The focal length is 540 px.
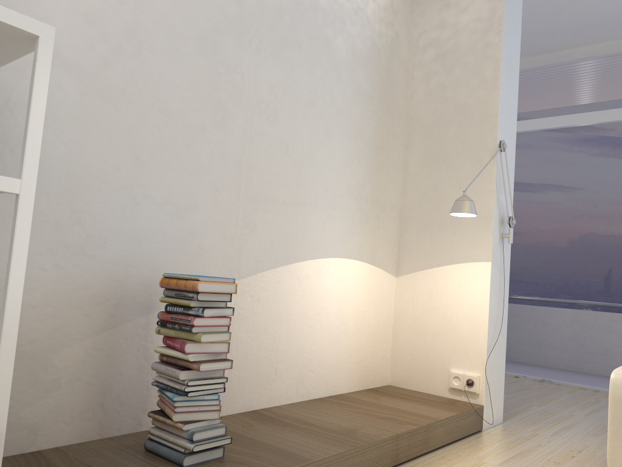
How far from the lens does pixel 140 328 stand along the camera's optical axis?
2339mm

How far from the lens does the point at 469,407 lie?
336 centimetres

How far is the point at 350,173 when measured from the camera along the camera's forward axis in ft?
11.6

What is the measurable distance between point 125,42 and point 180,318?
118 cm

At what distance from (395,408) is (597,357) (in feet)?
14.2

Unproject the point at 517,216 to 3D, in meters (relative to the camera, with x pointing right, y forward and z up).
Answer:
(3.82, 9.99, 0.32)

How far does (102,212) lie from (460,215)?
1.95 metres

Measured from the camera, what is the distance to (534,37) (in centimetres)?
564

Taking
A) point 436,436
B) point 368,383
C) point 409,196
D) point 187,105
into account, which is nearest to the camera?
point 187,105

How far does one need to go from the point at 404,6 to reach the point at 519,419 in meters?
3.15

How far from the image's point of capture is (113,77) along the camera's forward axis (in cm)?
223

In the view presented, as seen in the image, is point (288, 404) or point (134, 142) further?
point (288, 404)

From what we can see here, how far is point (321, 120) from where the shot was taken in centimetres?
329

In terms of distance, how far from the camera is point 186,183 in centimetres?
252

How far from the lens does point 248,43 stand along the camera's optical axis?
9.26 feet

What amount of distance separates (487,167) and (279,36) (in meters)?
1.64

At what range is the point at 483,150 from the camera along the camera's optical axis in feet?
12.0

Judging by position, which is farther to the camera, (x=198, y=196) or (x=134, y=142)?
(x=198, y=196)

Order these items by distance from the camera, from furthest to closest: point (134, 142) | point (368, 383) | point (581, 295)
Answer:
point (581, 295) → point (368, 383) → point (134, 142)

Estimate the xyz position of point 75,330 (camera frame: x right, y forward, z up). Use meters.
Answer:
(-0.93, 2.12, -0.38)

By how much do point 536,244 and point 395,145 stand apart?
23.0ft

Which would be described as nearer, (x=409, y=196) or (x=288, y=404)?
(x=288, y=404)

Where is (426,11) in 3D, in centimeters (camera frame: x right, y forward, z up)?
(87, 409, 168)
